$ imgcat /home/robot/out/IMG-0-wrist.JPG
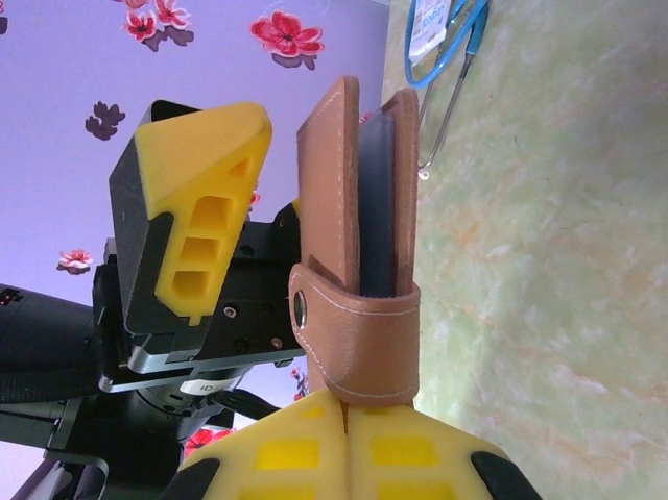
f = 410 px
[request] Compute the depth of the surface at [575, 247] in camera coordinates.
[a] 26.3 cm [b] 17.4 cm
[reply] [a] 26.3 cm
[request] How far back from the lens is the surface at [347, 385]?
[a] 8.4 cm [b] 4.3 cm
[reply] [a] 8.4 cm
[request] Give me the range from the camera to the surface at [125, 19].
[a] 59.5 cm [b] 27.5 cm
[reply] [a] 59.5 cm
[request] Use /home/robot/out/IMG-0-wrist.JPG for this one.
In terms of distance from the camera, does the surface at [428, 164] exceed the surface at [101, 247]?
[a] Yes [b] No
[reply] [b] No
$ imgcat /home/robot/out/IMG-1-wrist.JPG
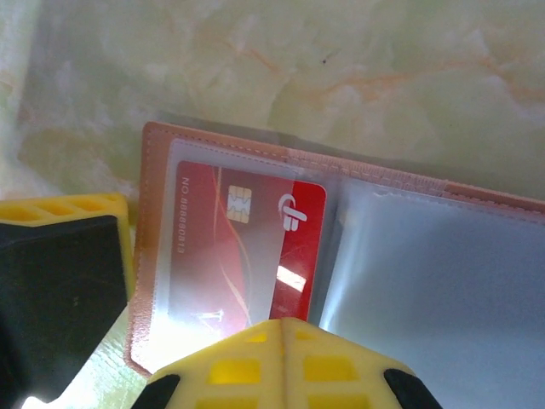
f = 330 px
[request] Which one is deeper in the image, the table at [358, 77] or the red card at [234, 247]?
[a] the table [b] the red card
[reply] [b] the red card
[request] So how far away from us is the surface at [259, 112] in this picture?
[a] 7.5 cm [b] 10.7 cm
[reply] [b] 10.7 cm
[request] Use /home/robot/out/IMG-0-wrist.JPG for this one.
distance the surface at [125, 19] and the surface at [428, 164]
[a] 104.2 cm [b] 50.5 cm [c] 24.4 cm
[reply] [b] 50.5 cm
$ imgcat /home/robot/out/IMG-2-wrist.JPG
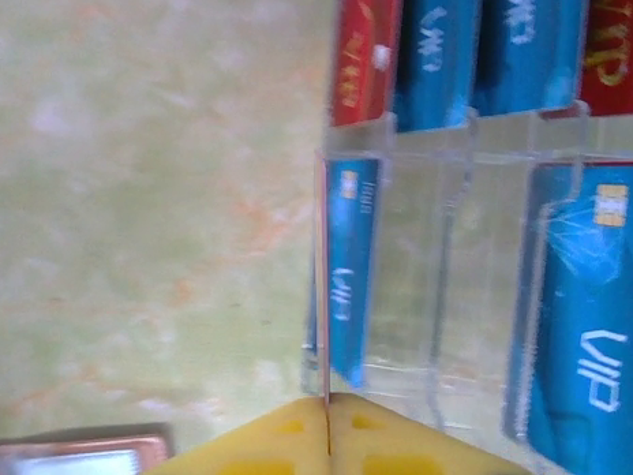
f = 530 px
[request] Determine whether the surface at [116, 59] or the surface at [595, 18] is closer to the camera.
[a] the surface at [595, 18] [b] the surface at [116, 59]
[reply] [a] the surface at [595, 18]
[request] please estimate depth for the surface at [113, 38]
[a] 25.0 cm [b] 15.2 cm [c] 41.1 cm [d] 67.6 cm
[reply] [a] 25.0 cm
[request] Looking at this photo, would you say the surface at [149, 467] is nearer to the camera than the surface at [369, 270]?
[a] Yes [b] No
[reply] [b] No
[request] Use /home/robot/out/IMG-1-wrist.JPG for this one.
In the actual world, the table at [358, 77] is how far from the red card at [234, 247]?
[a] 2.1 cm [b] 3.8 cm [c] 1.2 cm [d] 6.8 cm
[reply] [d] 6.8 cm
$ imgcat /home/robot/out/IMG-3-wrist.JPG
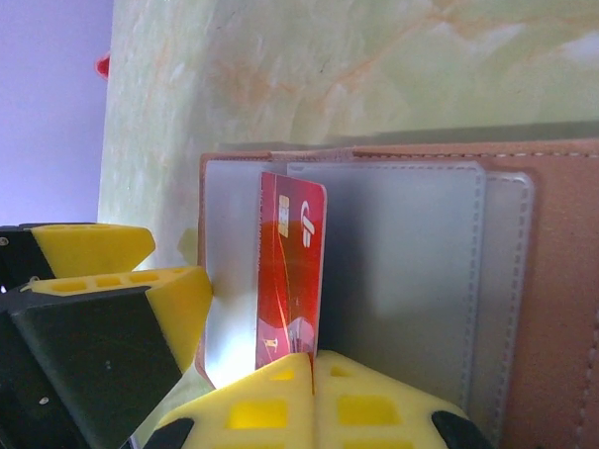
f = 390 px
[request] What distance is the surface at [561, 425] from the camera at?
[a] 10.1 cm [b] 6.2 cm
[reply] [b] 6.2 cm
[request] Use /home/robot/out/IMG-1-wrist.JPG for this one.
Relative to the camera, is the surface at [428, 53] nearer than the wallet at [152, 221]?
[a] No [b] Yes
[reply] [b] Yes
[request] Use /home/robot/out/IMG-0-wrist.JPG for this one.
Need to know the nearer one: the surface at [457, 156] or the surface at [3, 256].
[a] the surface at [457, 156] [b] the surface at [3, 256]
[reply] [a] the surface at [457, 156]
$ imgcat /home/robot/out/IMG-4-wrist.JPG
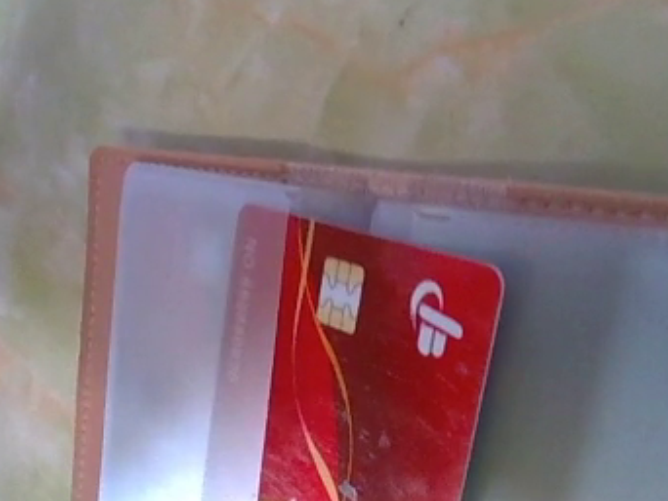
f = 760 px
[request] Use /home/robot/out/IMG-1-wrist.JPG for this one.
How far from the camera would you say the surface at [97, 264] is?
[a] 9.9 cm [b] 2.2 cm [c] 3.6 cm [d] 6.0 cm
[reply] [a] 9.9 cm
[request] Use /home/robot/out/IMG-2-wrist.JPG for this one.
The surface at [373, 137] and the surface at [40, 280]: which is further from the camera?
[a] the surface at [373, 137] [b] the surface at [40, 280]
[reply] [b] the surface at [40, 280]
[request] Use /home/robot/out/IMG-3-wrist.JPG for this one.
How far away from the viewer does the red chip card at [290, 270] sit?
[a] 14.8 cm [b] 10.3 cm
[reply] [b] 10.3 cm
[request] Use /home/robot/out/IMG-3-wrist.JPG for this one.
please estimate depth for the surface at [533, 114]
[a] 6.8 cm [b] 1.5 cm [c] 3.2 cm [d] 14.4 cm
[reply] [a] 6.8 cm
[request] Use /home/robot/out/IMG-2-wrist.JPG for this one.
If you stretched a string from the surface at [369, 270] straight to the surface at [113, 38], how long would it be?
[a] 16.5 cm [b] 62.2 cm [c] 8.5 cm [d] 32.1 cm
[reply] [a] 16.5 cm
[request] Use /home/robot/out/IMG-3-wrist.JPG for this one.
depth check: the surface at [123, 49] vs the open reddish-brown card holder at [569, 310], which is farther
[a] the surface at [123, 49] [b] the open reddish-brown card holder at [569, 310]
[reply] [a] the surface at [123, 49]
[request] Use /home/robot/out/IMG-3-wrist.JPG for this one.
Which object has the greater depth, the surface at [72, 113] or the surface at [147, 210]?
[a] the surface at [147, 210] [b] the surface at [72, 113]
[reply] [b] the surface at [72, 113]
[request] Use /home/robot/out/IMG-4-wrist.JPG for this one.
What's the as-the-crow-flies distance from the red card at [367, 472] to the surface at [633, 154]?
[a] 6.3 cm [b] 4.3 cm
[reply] [a] 6.3 cm
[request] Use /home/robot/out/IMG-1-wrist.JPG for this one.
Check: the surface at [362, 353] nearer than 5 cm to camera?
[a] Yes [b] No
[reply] [b] No
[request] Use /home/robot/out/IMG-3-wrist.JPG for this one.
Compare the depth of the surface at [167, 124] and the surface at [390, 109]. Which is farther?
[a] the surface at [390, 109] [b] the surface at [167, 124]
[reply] [b] the surface at [167, 124]
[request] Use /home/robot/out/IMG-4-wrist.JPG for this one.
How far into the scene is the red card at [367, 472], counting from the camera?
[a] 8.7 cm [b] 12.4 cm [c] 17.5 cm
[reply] [b] 12.4 cm
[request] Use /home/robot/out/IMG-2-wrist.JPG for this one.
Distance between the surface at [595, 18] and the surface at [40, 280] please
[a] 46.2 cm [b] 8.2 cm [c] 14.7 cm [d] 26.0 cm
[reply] [d] 26.0 cm
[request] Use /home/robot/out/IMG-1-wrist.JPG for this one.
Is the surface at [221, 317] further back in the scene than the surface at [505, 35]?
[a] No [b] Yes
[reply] [b] Yes
